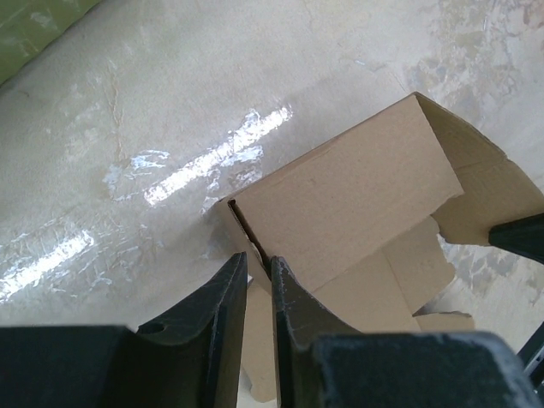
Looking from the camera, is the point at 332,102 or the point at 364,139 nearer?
the point at 364,139

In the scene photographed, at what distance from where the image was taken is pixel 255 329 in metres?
0.241

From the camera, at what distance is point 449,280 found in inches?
11.48

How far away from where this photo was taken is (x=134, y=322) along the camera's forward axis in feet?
0.729

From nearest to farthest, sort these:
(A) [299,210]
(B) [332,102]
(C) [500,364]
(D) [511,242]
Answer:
(C) [500,364] < (A) [299,210] < (D) [511,242] < (B) [332,102]

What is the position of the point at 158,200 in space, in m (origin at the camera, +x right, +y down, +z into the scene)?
(-0.078, -0.003, 0.230)

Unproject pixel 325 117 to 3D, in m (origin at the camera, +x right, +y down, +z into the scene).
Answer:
(0.044, -0.070, 0.273)

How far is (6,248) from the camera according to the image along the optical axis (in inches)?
7.97

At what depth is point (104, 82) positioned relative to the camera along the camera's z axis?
0.732ft

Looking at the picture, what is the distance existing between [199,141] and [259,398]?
191 millimetres

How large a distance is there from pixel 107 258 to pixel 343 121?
0.206 m

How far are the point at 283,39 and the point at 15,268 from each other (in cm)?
24.5

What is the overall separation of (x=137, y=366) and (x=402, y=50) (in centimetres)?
33.2

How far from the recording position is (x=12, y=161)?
206 mm

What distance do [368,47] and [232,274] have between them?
256mm

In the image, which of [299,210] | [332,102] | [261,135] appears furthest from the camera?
[332,102]

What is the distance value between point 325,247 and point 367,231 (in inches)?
0.90

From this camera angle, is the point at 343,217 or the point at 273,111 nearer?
the point at 343,217

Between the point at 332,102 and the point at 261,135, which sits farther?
the point at 332,102

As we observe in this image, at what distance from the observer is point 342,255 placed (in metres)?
0.163

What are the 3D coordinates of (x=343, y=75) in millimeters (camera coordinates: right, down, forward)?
(60, -108, 279)

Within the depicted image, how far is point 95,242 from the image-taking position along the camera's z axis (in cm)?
21.7

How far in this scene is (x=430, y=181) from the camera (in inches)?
6.72
